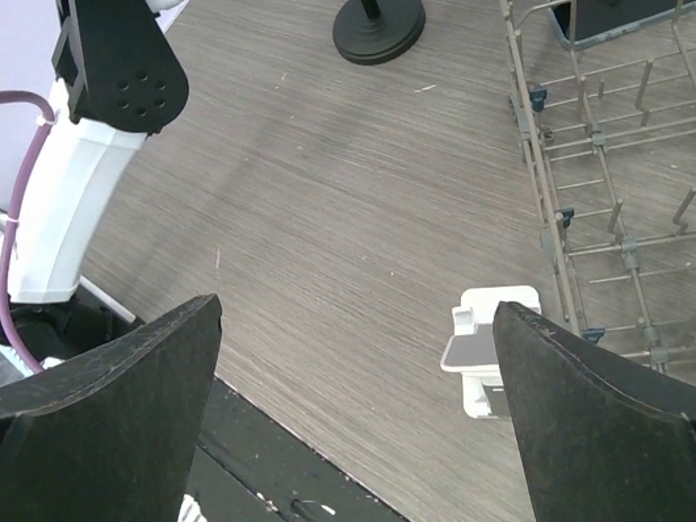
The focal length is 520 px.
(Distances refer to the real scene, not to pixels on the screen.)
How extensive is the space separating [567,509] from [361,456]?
36.6 centimetres

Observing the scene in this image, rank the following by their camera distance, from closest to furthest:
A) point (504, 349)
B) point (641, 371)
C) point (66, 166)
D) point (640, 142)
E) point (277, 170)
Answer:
point (641, 371)
point (504, 349)
point (66, 166)
point (640, 142)
point (277, 170)

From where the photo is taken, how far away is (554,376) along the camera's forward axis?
4.04 inches

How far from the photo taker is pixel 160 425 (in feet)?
0.364

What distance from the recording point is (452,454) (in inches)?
16.43

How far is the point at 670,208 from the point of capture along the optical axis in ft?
1.395

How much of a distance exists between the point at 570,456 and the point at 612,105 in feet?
1.543

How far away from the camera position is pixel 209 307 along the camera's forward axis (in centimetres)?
14.5

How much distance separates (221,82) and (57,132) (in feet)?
1.092

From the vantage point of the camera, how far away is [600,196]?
44.8 cm

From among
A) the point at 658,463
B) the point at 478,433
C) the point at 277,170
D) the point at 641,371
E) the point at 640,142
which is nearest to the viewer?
the point at 658,463

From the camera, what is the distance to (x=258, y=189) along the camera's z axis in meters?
0.583

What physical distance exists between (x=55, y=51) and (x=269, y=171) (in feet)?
0.840

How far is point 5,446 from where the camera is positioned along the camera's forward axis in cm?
6.4

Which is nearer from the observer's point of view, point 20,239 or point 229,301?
point 20,239

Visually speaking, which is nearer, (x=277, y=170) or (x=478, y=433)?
(x=478, y=433)

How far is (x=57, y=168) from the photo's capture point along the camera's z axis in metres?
0.380

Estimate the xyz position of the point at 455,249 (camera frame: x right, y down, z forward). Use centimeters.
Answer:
(10.0, -1.1, 47.8)

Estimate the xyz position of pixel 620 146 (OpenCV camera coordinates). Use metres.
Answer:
(0.248, -0.104, 0.456)

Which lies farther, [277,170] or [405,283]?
[277,170]

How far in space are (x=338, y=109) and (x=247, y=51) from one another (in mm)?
180

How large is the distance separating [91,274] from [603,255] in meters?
0.562

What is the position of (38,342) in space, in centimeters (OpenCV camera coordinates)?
(-28.5, 7.5, 47.9)
